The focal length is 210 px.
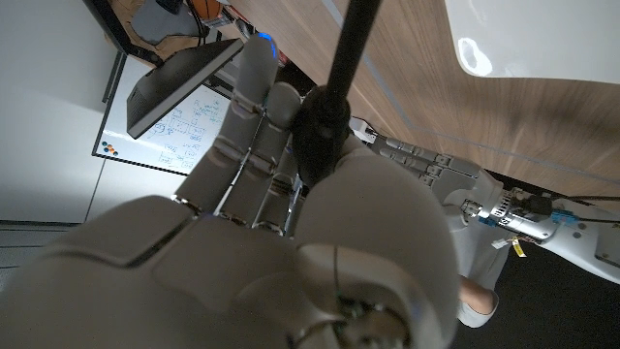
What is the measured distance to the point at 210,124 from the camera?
1907 millimetres

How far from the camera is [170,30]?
1.397 m

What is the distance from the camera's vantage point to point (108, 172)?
1.799 meters

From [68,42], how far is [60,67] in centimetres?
16.5

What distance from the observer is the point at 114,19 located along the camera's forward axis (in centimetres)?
60.4

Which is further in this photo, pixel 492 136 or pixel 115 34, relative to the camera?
pixel 115 34

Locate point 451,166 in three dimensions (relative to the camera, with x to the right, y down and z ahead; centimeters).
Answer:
(26.8, -2.3, 39.3)

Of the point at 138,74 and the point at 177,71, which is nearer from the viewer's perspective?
the point at 177,71

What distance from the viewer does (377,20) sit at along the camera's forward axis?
0.301 m

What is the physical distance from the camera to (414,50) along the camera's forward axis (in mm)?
326

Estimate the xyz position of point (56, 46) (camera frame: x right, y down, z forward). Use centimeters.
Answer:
(-164.5, -81.5, 142.2)

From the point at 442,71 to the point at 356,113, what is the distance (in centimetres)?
45.2

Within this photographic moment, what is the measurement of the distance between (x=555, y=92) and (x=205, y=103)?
1.997 m

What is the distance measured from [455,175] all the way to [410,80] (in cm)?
18.3

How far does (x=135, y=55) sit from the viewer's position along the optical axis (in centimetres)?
67.6

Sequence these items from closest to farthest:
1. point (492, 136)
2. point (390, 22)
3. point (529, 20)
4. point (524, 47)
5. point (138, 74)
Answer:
point (529, 20) < point (524, 47) < point (390, 22) < point (492, 136) < point (138, 74)

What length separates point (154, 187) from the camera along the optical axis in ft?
6.794

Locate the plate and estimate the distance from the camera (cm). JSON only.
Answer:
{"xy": [542, 39], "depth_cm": 20.2}
